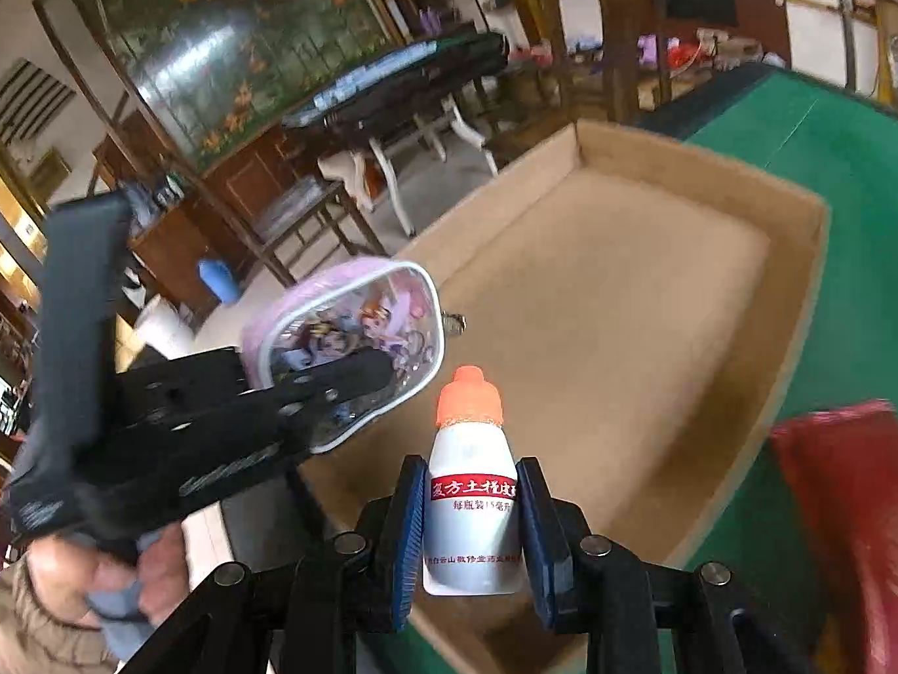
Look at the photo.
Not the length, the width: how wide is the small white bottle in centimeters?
~2.4 cm
